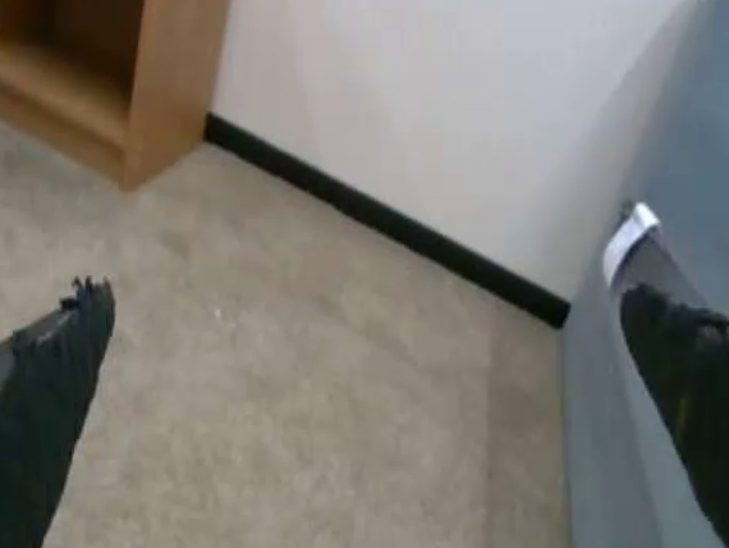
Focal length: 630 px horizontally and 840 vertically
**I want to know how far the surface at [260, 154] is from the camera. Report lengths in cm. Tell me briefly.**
Depth: 134.6 cm.

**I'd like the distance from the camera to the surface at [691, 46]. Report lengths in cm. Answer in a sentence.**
I'd say 106.8 cm.

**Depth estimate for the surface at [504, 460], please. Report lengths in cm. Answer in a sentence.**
The camera is 92.1 cm from the surface at [504, 460].

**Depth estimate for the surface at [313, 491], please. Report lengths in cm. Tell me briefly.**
73.1 cm, roughly.

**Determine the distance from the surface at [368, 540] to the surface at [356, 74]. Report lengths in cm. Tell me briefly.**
approx 77.4 cm

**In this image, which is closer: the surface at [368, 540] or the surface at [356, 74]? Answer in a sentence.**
That would be the surface at [368, 540].

